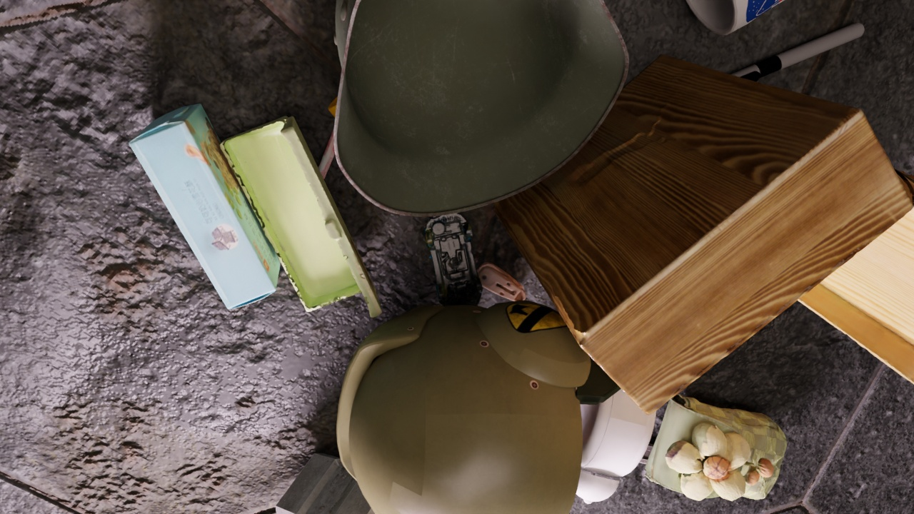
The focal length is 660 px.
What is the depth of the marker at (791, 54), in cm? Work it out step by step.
Opposite edges: (739, 77), (863, 25)
Real span across the view ≈ 13.4 cm
Span in pixels = √((863 − 739)² + (77 − 25)²) = 134 px
Distance from the camera = focal length × real span ÷ span in pixels = 660 × 13.4 ÷ 134 = 66.0 cm
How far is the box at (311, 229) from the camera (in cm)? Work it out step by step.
Opposite edges: (275, 120), (373, 317)
Real span across the view ≈ 20.0 cm
Span in pixels = √((373 − 275)² + (317 − 120)²) = 220 px
Distance from the camera = focal length × real span ÷ span in pixels = 660 × 20.0 ÷ 220 = 60.0 cm
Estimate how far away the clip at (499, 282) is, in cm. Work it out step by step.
Opposite edges: (477, 269), (526, 298)
Real span across the view ≈ 6.1 cm
Span in pixels = √((526 − 477)² + (298 − 269)²) = 57 px
Distance from the camera = focal length × real span ÷ span in pixels = 660 × 6.1 ÷ 57 = 70.6 cm
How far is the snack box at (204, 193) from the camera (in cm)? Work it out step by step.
Opposite edges: (162, 117), (255, 302)
Real span across the view ≈ 18.7 cm
Span in pixels = √((255 − 162)² + (302 − 117)²) = 207 px
Distance from the camera = focal length × real span ÷ span in pixels = 660 × 18.7 ÷ 207 = 59.6 cm
